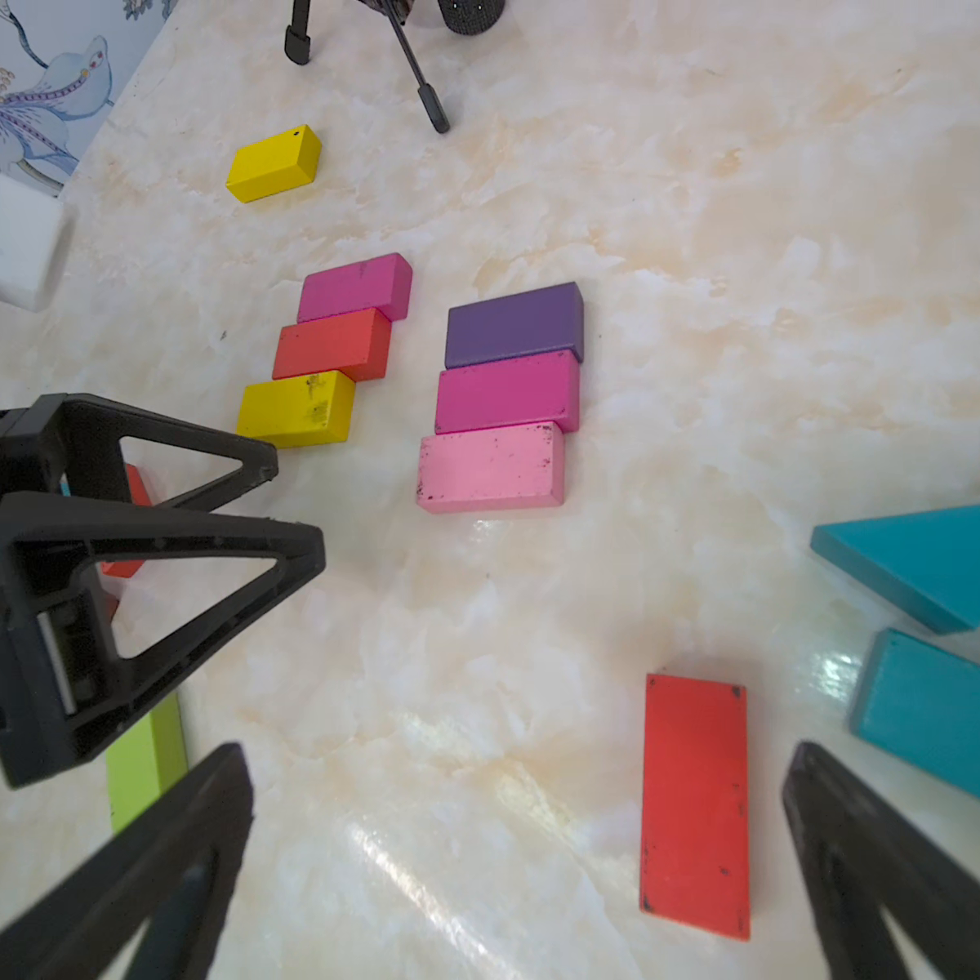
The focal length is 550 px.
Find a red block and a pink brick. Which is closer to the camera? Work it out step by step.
Red block: at (694, 889), depth ~ 15.3 cm
Pink brick: at (526, 389), depth ~ 22.4 cm
Compare the depths: 15.3 < 22.4
Closer to the camera: red block
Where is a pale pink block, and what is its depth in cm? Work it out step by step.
Location: (493, 467)
Endpoints: (488, 430), (493, 510)
Apparent size = sqrt((493 - 488)**2 + (510 - 430)**2) = 80 px
Actual size ~ 3.1 cm
Depth = focal length * actual size / apparent size = 550 * 3.1 / 80 = 21.3 cm
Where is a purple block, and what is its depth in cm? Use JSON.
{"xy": [520, 324], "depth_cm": 23.4}
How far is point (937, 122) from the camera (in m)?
0.209
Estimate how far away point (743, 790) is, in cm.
15.6
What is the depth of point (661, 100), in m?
0.262
